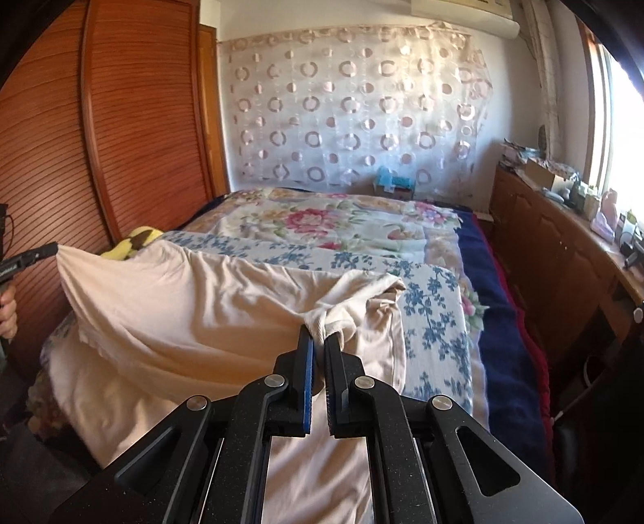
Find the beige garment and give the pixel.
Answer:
(200, 315)

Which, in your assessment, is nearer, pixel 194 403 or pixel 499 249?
pixel 194 403

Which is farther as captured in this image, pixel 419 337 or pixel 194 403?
pixel 419 337

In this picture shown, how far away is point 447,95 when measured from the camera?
144.9 cm

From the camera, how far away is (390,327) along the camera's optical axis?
28.6 cm

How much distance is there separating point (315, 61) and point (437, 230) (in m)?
1.656

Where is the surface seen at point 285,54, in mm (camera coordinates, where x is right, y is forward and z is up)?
(-290, 1559, 1746)

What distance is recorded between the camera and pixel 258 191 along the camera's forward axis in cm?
150.6

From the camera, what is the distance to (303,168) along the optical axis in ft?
6.956

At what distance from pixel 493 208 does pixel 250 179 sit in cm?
226.0

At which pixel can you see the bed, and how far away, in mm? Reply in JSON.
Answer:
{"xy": [437, 347], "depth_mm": 274}

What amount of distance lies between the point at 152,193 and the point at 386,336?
1.187 m

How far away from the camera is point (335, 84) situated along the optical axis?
1650 millimetres

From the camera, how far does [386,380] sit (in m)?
0.231

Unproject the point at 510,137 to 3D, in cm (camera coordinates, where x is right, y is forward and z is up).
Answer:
(157.8, 145.6, 104.5)

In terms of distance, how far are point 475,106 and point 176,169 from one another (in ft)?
6.993

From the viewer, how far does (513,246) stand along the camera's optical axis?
138.8 cm

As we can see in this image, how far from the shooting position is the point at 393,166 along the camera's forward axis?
1921 millimetres

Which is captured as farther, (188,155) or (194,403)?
(188,155)
